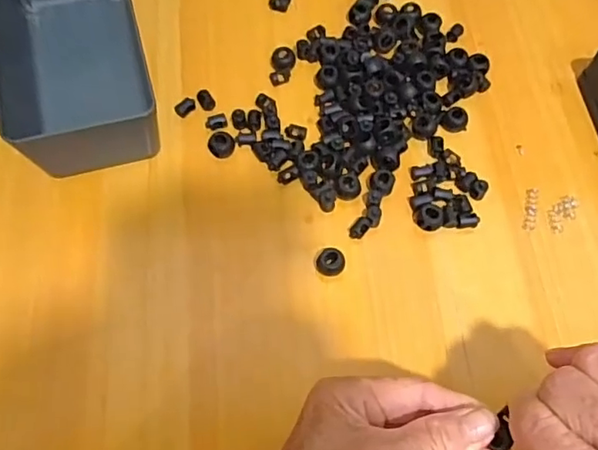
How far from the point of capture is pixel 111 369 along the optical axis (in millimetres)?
328

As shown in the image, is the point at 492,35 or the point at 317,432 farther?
the point at 492,35

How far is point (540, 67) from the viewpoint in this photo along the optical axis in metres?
0.439

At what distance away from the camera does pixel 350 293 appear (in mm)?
349

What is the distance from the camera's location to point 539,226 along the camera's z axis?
14.51 inches

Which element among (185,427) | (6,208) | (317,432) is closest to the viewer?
(317,432)

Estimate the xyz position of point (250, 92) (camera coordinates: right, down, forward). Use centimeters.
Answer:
(-3.5, -9.6, 42.2)

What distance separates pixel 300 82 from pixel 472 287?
0.199m

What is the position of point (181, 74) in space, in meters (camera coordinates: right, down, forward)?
(-0.087, -0.111, 0.434)

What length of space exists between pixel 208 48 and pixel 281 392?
0.270m

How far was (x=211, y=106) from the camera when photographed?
0.417 meters

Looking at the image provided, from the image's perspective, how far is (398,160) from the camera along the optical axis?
38.5cm

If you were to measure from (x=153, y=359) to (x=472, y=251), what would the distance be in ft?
0.690

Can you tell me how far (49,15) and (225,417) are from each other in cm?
34.3

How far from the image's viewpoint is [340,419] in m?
0.246

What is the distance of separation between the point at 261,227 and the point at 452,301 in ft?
0.433

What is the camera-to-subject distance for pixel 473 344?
331mm

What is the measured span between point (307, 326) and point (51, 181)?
0.204 metres

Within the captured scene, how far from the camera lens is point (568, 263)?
0.356m

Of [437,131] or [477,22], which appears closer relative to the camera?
[437,131]

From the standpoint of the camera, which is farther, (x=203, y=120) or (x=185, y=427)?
(x=203, y=120)

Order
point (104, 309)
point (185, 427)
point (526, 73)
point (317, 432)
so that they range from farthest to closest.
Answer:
point (526, 73) → point (104, 309) → point (185, 427) → point (317, 432)

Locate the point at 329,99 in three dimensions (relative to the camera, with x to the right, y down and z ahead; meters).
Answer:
(0.023, -0.091, 0.416)
